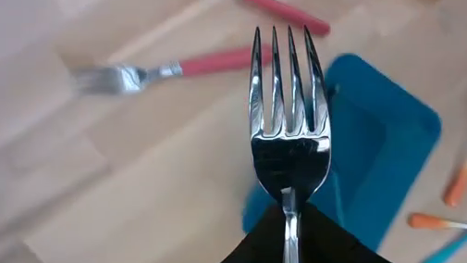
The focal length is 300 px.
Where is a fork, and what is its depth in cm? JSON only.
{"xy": [289, 145], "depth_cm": 9.9}
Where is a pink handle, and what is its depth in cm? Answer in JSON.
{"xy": [298, 17], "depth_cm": 30.6}
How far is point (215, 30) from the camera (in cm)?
30.3
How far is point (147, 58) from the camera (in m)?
0.293
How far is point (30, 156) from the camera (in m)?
0.279
